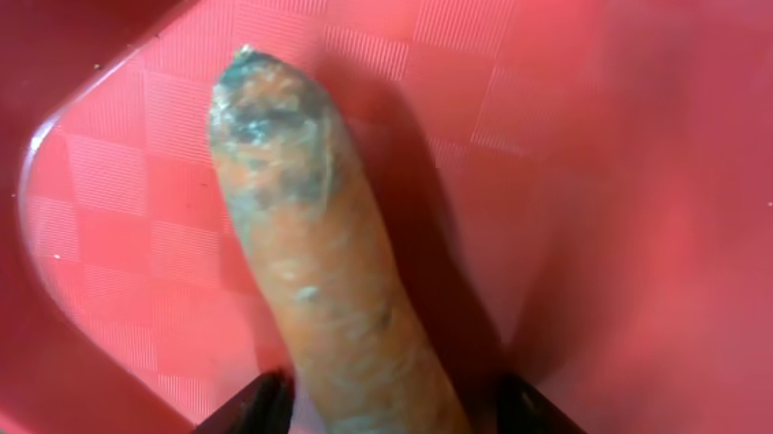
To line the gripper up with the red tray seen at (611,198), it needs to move 3.9 cm to the right.
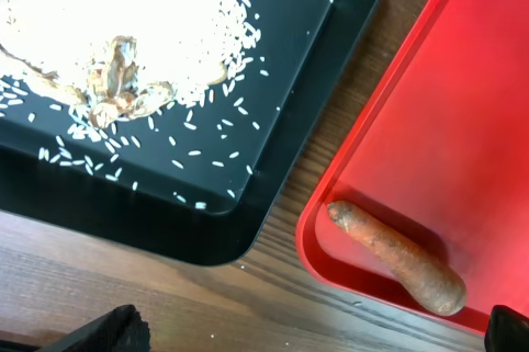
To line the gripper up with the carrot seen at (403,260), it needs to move 5.8 cm to the right.
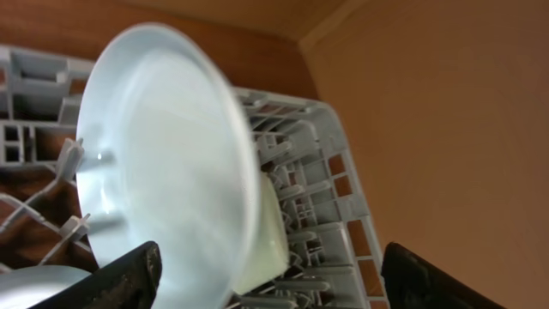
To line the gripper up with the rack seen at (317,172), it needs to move 6.7 cm to the right.
